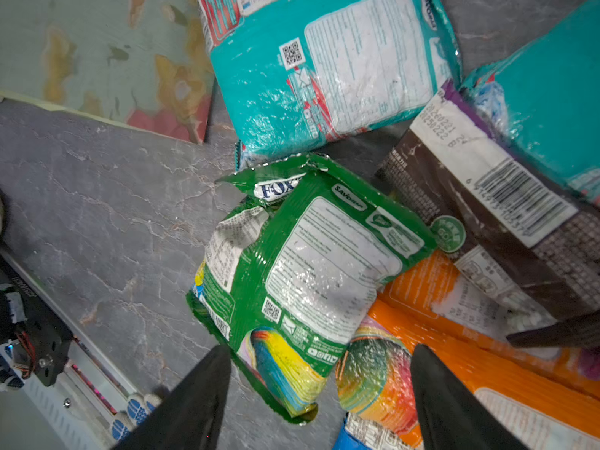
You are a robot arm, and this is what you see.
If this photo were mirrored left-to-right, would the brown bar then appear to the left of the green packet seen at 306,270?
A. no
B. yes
B.
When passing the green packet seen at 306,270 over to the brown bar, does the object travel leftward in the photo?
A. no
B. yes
A.
